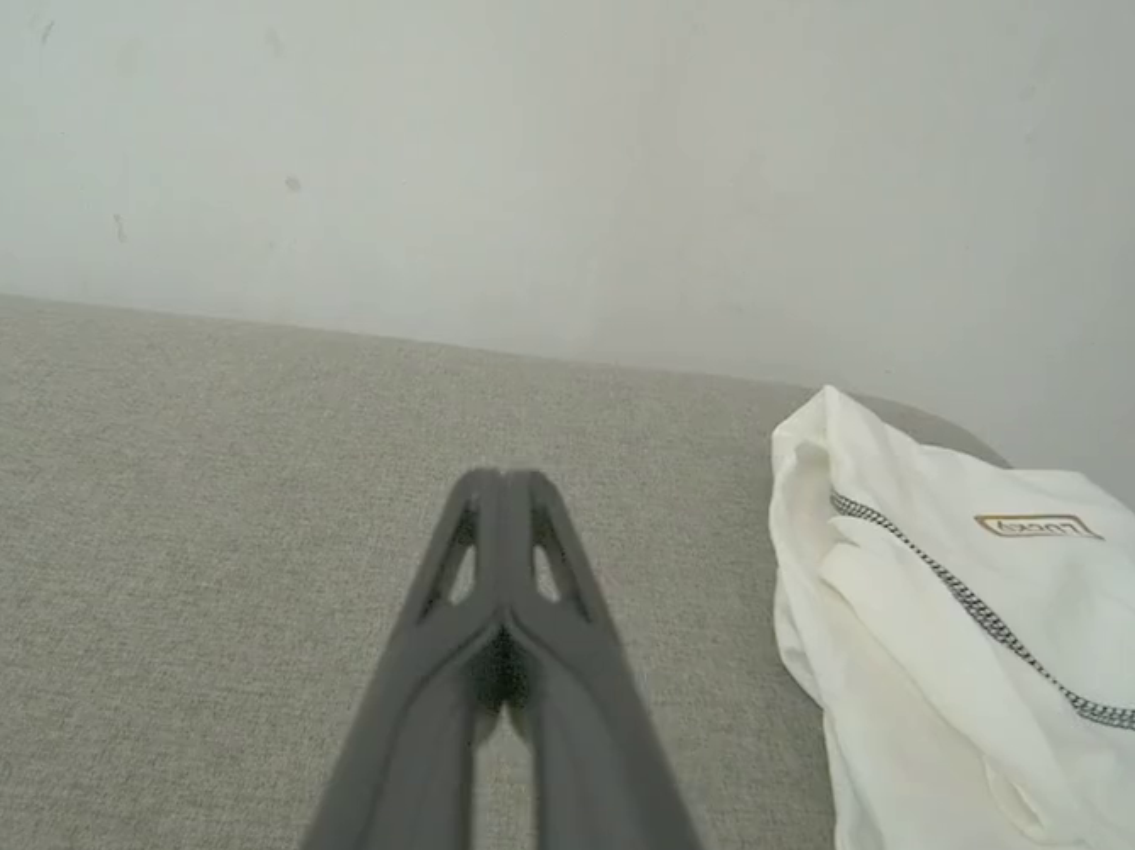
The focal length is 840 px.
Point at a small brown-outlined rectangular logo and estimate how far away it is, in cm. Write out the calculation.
Position in the image: (1006, 523)
Edge pixels: (981, 524), (1086, 526)
Size in pixels = sqrt((1086 - 981)^2 + (526 - 524)^2) = 105 px
Physical size ≈ 3.9 cm
Distance from the camera = focal length * physical size / size in pixels = 840 * 3.9 / 105 = 31.2 cm
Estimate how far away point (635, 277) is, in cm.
58.1
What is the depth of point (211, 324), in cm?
44.9
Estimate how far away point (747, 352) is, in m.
0.606
